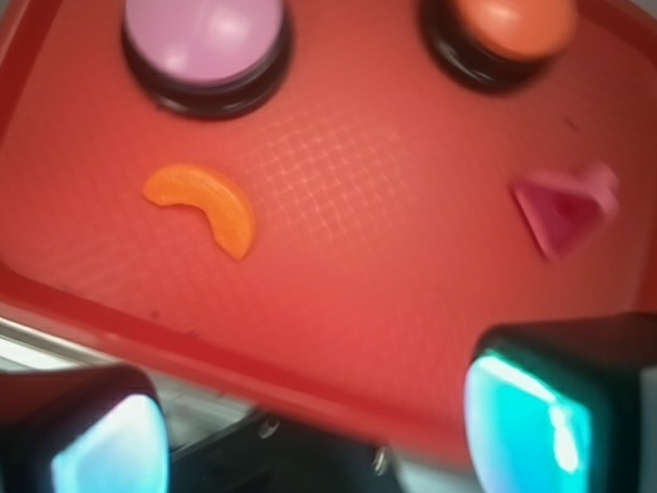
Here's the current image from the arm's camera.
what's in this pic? A red tray holding two dome-topped buttons with black bases, an orange crescent-shaped piece and a pink triangular piece, with gripper fingertips at the bottom edge.
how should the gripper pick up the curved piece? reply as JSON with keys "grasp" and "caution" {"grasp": "close the fingers across the narrow width of the arc, near its middle", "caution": "it lies flat on the tray, so come in low without pressing the fingers hard into the surface"}
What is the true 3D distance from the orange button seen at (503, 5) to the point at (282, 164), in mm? ~133 mm.
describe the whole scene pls The camera looks down at a red tray with a textured surface, with a pink-topped and an orange-topped button along the top of the view. An orange arc-shaped piece lies on the left and a pink triangular piece with a knob-like end on the right. Two dark gripper fingers with shiny, bluish-lit pads come in at the bottom corners, and there's dark and metallic equipment below the tray's edge.
